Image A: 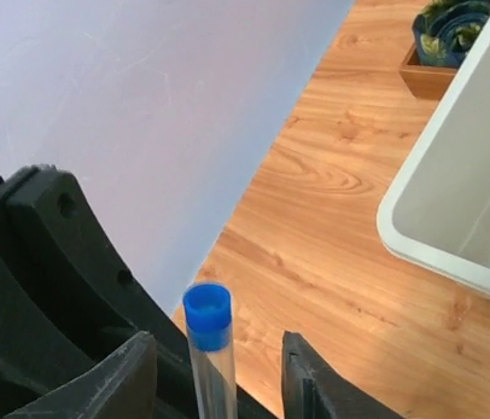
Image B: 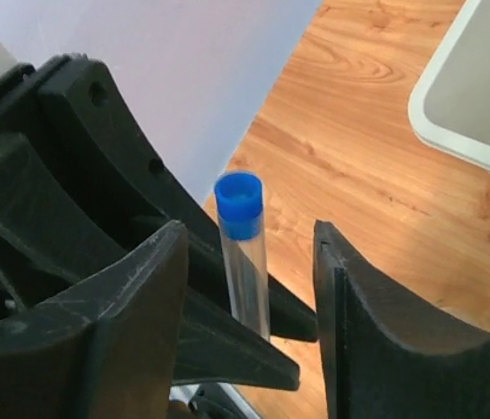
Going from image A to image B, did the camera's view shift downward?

yes

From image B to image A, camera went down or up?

up

